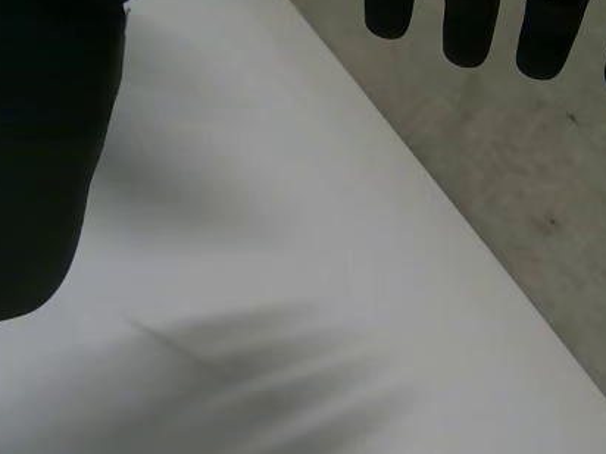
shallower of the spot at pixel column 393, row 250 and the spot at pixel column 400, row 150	the spot at pixel column 393, row 250
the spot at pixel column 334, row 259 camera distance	39.7 centimeters
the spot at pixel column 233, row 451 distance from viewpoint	23.3 centimeters
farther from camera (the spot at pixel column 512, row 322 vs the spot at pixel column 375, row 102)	the spot at pixel column 375, row 102
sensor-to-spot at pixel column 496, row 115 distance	67.9 centimeters
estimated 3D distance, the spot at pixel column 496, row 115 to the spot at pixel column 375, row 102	16.7 centimeters
